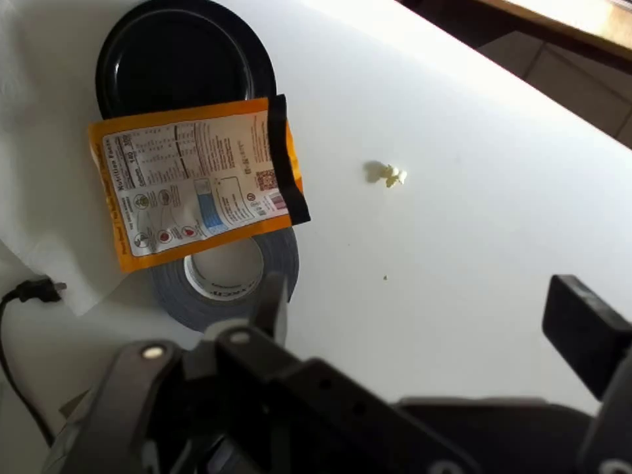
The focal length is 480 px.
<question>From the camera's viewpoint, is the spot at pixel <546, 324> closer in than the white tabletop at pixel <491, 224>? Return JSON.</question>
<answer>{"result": true}</answer>
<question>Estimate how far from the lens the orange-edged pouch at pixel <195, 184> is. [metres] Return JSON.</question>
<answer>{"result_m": 0.447}</answer>
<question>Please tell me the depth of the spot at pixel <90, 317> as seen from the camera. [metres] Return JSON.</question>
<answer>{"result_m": 0.552}</answer>
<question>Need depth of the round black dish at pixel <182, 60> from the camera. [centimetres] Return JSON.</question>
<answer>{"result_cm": 45.4}</answer>
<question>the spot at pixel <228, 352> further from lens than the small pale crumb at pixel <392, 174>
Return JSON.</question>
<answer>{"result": false}</answer>
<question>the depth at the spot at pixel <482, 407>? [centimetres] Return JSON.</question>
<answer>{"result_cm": 9.4}</answer>
